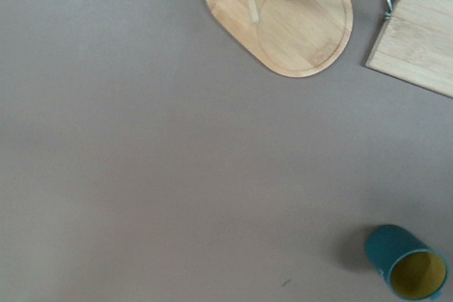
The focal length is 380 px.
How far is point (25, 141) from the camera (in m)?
0.591
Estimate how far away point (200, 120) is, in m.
0.565
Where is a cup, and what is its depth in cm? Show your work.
Position in the image: (413, 270)
Edges: (389, 286), (421, 241)
Apparent span = √((421 - 389)² + (286 - 241)²) = 55 px
Physical span ≈ 7.8 cm
Depth = focal length × physical span / apparent span = 380 × 7.8 / 55 = 53.9 cm
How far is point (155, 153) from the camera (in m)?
0.585
